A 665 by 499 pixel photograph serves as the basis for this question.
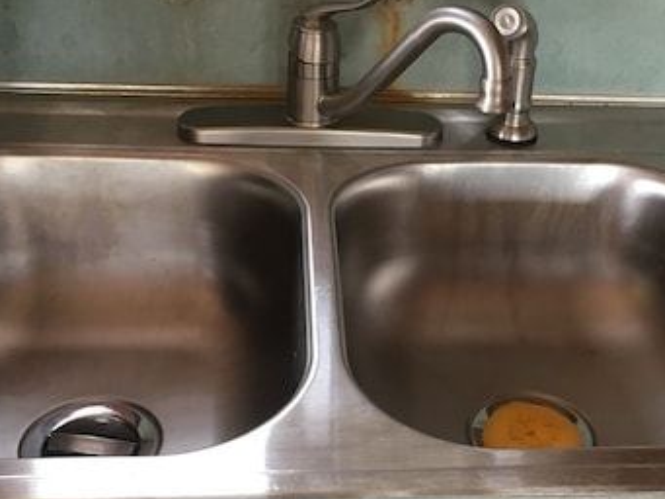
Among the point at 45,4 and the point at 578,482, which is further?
the point at 45,4

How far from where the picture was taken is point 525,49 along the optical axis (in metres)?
1.12

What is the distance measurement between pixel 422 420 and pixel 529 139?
33 centimetres

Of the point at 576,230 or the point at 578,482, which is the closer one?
the point at 578,482

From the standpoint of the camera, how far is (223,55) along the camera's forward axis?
1.22 m

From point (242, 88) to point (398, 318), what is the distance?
1.01 feet

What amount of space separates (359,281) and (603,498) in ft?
1.47

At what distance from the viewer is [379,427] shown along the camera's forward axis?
80cm

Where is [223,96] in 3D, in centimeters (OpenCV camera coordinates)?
(-12, -17, 124)

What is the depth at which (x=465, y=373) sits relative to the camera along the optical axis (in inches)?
44.6

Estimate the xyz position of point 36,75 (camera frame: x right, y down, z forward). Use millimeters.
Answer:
(-316, -186, 1222)

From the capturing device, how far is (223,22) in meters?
1.20

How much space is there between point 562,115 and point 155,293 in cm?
49

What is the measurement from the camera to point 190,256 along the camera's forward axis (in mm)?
1177

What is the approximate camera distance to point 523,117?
3.88 feet

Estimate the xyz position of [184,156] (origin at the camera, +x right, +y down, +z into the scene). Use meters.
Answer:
(-0.15, -0.09, 1.14)

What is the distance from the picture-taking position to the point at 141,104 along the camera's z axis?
122 centimetres

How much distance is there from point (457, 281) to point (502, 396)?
0.49ft

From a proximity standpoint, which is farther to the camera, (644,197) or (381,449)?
(644,197)

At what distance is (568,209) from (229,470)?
57 cm

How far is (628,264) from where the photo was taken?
118 cm
